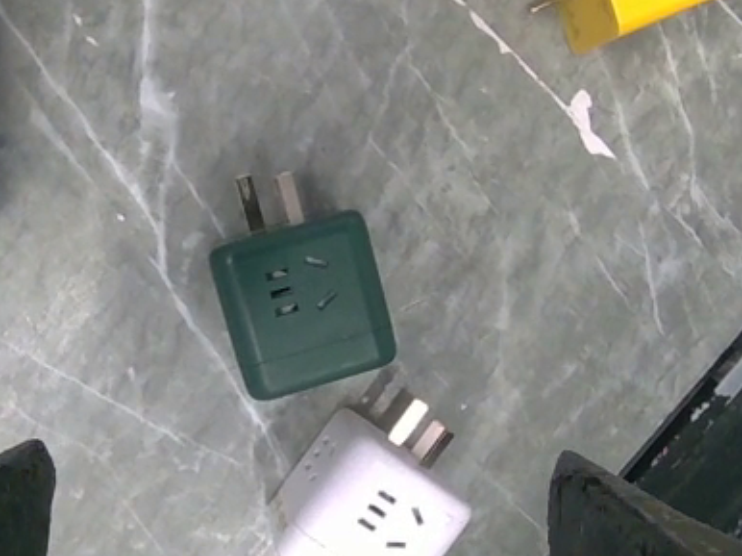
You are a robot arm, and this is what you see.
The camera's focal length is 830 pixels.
Q1. Quick check: the dark green cube socket at <293, 276> wider than 90 mm?
A1. no

